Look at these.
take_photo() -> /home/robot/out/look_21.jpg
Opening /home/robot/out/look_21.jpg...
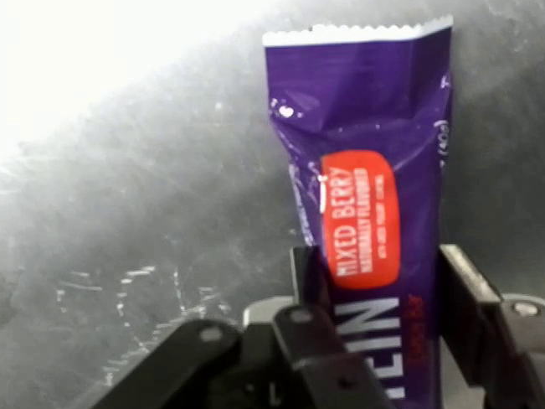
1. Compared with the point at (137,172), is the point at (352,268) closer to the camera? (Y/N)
Y
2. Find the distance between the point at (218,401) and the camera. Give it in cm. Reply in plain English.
The picture puts the point at (218,401) at a depth of 11.5 cm.
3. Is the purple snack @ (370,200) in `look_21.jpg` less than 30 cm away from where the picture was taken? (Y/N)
Y
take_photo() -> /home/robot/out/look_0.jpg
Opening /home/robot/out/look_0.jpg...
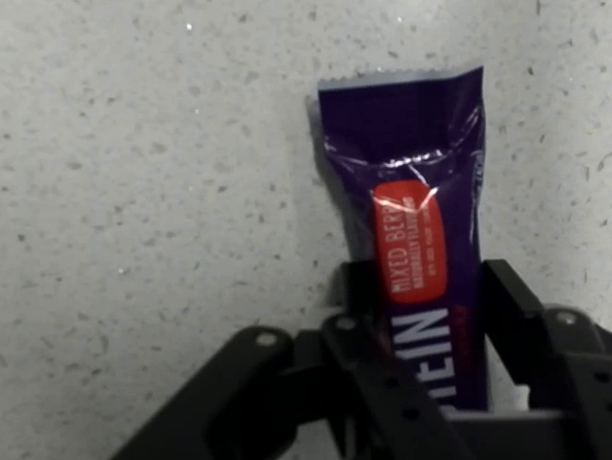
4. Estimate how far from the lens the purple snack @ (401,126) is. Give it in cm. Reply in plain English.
Measured from the camera, the purple snack @ (401,126) is 14.1 cm away.
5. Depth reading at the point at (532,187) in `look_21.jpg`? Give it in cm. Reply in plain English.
The scene depth at the point at (532,187) in `look_21.jpg` is 17.5 cm.
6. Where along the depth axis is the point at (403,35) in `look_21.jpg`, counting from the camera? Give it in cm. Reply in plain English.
From where the picture was taken, the point at (403,35) in `look_21.jpg` is about 13.8 cm away.
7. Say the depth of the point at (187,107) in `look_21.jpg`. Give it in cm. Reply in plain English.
Seen from the camera, the point at (187,107) in `look_21.jpg` lies at a depth of 18.1 cm.
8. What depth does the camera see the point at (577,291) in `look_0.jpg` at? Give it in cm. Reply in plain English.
In camera coordinates, the point at (577,291) in `look_0.jpg` has a depth of 17.5 cm.
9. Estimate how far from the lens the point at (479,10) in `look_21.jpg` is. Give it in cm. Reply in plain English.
Seen from the camera, the point at (479,10) in `look_21.jpg` lies at a depth of 16.6 cm.
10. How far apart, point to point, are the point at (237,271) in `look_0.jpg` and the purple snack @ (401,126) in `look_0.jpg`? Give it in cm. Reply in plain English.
Straight-line distance, the point at (237,271) in `look_0.jpg` to the purple snack @ (401,126) in `look_0.jpg`: 6.7 cm.
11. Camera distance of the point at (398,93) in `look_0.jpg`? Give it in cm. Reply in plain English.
The distance from the camera to the point at (398,93) in `look_0.jpg` comes out to 13.9 cm.
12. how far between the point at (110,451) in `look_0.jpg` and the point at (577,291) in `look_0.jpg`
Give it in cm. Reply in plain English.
As the crow flies, the point at (110,451) in `look_0.jpg` to the point at (577,291) in `look_0.jpg` is 16.2 cm.
